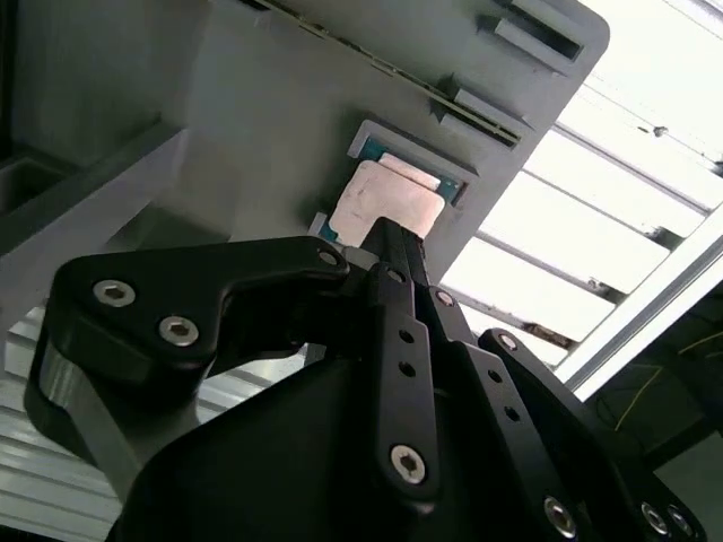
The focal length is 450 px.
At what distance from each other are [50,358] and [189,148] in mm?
151

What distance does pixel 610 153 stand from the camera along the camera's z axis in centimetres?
20.5

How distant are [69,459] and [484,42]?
0.411m

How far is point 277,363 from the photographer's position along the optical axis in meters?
0.286

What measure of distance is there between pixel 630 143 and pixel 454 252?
0.308 feet

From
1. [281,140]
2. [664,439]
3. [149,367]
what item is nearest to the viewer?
[149,367]

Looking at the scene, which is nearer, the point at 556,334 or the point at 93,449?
the point at 93,449

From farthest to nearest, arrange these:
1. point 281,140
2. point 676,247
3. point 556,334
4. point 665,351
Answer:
point 665,351
point 556,334
point 676,247
point 281,140

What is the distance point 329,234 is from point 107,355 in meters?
0.151

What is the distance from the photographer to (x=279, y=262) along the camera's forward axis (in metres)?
0.104

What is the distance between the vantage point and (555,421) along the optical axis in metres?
0.101

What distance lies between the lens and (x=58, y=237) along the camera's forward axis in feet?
0.413

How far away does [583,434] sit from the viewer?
9.6 cm

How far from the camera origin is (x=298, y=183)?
21.2 cm

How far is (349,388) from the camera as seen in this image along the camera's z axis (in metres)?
0.086

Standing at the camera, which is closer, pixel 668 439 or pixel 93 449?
pixel 93 449

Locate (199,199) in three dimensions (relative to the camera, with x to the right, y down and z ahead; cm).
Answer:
(-7.8, -3.3, 21.8)

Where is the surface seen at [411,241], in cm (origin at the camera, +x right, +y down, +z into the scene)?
(1.9, -1.0, 16.1)

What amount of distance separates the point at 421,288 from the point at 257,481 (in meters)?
0.083

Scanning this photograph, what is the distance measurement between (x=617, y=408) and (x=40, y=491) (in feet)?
5.125

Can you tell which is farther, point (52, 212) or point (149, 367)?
point (52, 212)

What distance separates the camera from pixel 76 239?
0.449ft

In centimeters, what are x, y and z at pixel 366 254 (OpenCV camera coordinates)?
(0.2, -0.4, 14.4)
